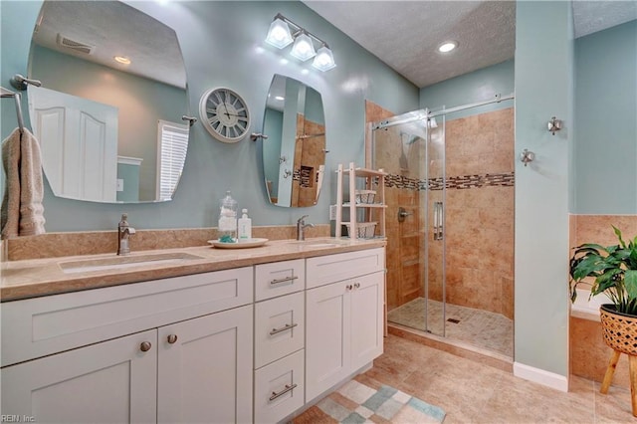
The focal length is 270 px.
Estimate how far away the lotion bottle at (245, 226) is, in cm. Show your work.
Edge pixels: (244, 208), (244, 240)
Real size ≈ 18.6 cm
Apparent size = 240 − 208 = 32 px
Distance = focal length × real size / apparent size = 270 × 18.6 / 32 = 156.9 cm
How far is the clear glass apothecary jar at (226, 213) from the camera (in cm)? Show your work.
Edge pixels: (227, 190), (227, 242)
Real size ≈ 29.8 cm
Apparent size = 242 − 190 = 52 px
Distance = focal length × real size / apparent size = 270 × 29.8 / 52 = 154.7 cm
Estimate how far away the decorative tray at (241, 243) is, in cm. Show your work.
Edge pixels: (208, 243), (268, 240)
Real size ≈ 32.3 cm
Apparent size = √((268 − 208)² + (243 − 240)²) = 60 px
Distance = focal length × real size / apparent size = 270 × 32.3 / 60 = 145.3 cm
